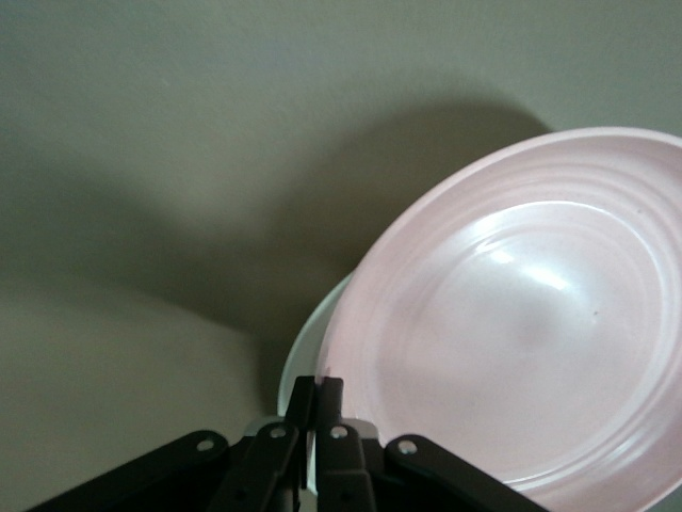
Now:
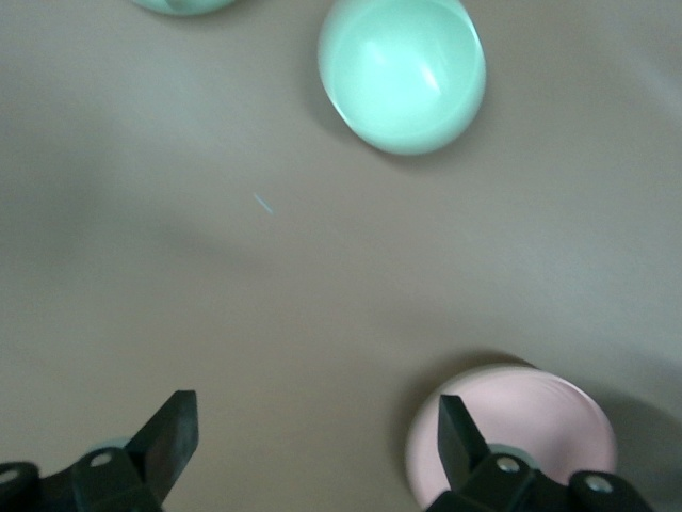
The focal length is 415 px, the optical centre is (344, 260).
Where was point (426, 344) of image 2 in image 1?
[325, 143]
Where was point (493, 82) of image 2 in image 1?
out of view
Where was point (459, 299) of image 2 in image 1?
[419, 33]
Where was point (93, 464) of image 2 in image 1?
on the gripper
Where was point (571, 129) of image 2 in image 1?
out of view
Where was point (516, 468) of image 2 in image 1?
on the gripper
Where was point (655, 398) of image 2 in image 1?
out of view
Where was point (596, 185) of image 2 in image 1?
out of view
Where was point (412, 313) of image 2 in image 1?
[298, 54]
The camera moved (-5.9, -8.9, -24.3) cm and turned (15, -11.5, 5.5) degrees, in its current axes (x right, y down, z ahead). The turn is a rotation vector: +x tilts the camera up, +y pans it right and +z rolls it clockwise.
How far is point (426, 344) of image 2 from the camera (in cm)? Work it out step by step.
In image 1: (325, 143)
Lens distortion: small
Without the rotation = (325, 143) rotated by (-15, 11.5, -5.5) degrees = (403, 253)
Parallax in y = 253 - 344 = -91 px
Pixels from centre = 253 - 260 = -7 px
Depth = (focal length · move down - pixels from centre · move ahead) / parallax = (415 · (-8.9) - (-7) · (-24.3)) / (-91) = (-3693.5 - 170.1) / (-91) = -3863.6 / (-91) = 42.5 cm
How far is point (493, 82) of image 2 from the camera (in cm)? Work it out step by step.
In image 1: out of view, so can't triangulate
Estimated depth ≈ 39.3 cm
